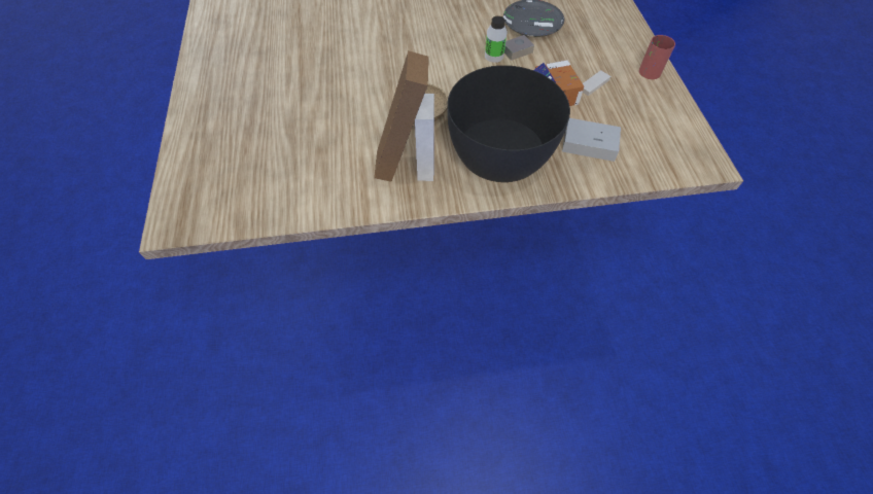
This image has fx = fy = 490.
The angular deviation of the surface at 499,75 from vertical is 3°.
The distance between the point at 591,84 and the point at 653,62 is 14.1 cm.
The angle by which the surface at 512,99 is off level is 74°.
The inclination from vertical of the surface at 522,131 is 89°.
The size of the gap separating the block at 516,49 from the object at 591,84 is 15.3 cm.
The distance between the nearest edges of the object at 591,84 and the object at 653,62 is 7.6 cm.
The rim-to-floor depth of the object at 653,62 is 7.2 cm.
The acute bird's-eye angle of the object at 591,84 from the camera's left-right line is 43°.
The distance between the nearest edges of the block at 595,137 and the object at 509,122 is 2.3 cm.
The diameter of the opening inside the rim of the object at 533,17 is 14.0 cm.
